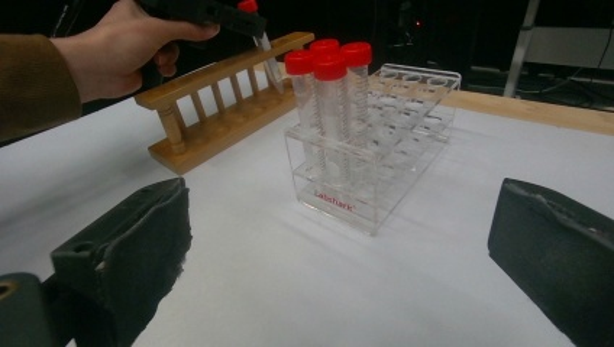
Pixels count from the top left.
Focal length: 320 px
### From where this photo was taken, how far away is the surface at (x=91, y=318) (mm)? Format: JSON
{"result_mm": 59}

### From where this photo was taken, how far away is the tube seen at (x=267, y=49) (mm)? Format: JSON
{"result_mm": 381}

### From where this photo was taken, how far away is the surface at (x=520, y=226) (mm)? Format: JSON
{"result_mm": 79}

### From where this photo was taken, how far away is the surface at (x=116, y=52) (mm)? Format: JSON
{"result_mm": 290}

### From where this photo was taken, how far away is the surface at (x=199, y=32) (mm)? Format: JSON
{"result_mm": 321}

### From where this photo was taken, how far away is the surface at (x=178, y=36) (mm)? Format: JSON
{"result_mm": 315}

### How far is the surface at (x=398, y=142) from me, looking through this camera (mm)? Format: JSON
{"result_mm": 218}

